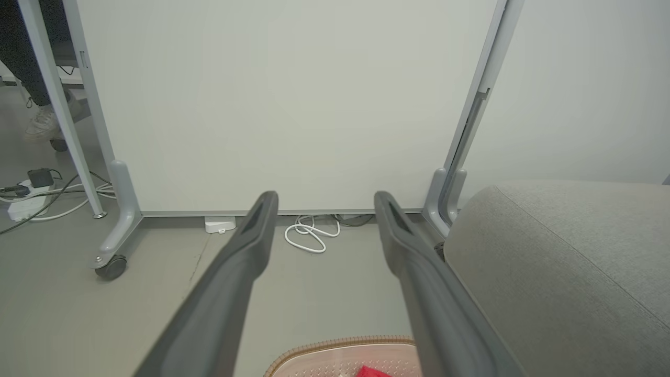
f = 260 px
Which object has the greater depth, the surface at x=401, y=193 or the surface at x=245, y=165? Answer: surface at x=401, y=193
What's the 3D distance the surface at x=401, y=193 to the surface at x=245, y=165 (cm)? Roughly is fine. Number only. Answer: 50
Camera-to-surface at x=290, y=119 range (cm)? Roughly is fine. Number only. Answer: 68
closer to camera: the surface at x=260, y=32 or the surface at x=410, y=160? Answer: surface at x=260, y=32
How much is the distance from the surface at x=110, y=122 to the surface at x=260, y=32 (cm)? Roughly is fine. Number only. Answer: 44
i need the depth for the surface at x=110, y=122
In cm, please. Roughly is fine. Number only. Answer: 61
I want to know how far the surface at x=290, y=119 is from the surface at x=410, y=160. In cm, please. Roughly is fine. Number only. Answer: 39
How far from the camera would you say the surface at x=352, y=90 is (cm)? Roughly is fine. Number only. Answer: 67
